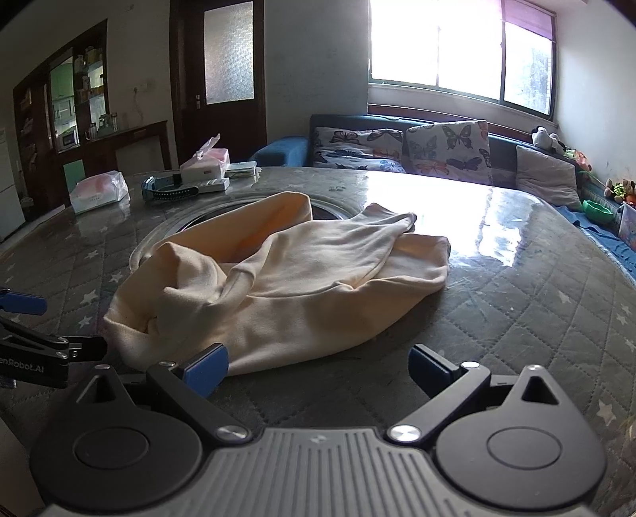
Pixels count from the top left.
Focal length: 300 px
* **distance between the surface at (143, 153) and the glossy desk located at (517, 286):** 2.85 metres
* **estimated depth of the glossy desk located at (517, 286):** 0.27 metres
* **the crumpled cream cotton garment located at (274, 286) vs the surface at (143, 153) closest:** the crumpled cream cotton garment located at (274, 286)
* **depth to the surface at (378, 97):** 2.31 metres
